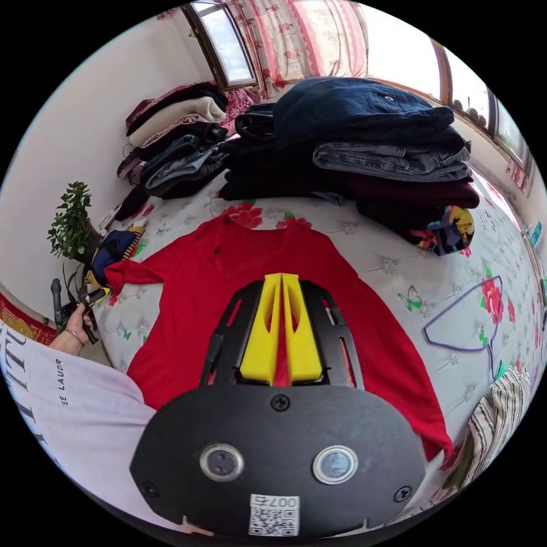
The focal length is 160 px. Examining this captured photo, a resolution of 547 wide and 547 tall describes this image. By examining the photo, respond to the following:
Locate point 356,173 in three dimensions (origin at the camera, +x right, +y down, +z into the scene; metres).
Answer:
(0.162, -0.205, 0.250)

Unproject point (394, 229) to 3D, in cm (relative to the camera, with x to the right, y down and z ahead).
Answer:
(26.0, -10.4, 28.0)

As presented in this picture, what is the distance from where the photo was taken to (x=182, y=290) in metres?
0.311

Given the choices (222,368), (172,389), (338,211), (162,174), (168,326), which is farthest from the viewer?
(162,174)

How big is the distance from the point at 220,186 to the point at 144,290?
43.4 cm

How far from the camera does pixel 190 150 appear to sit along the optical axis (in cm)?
37.5

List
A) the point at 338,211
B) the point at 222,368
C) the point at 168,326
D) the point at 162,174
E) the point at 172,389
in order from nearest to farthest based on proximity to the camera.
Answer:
the point at 222,368, the point at 172,389, the point at 168,326, the point at 338,211, the point at 162,174

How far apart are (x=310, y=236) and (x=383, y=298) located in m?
0.180

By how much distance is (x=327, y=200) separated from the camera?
1.204ft

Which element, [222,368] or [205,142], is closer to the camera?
[222,368]

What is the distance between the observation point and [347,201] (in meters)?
0.352

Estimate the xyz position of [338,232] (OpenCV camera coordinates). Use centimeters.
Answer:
(13.6, -9.7, 31.6)

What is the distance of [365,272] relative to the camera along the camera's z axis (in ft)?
0.863

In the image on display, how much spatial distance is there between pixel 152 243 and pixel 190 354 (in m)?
0.418

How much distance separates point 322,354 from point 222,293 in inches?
10.18

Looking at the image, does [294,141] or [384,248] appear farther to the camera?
[384,248]

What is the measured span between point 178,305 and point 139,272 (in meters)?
0.225

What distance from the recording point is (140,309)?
1.090ft

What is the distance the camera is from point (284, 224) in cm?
35.4

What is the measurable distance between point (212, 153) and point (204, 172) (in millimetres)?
79

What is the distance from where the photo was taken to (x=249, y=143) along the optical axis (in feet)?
1.015

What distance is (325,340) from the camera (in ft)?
0.226

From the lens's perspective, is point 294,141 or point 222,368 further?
point 294,141
